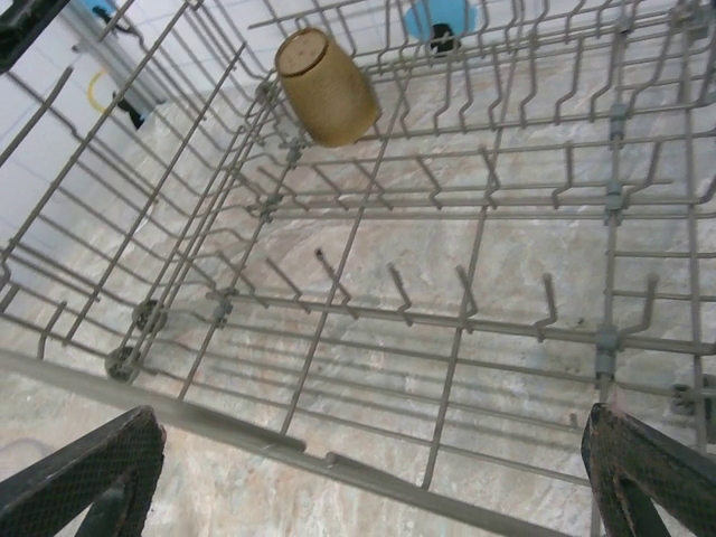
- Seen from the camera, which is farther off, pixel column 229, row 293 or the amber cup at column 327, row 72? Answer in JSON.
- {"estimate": "pixel column 229, row 293"}
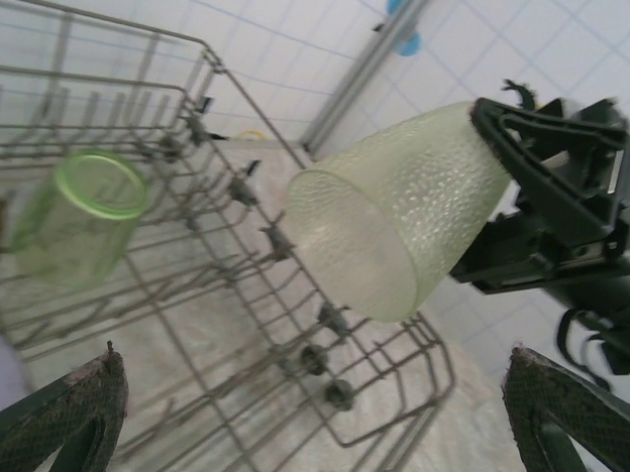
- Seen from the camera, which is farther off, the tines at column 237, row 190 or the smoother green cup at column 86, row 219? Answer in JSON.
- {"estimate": "tines"}
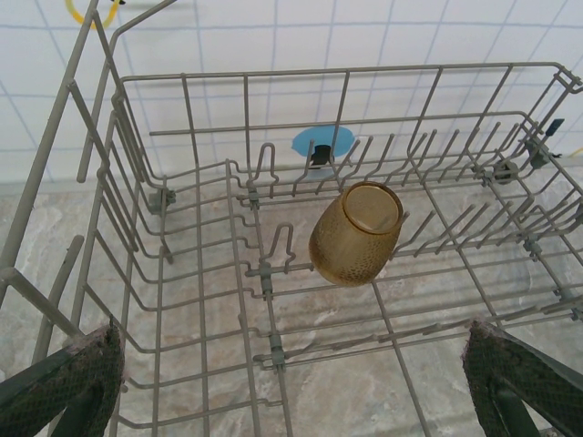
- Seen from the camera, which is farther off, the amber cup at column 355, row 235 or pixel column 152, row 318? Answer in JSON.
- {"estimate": "pixel column 152, row 318"}
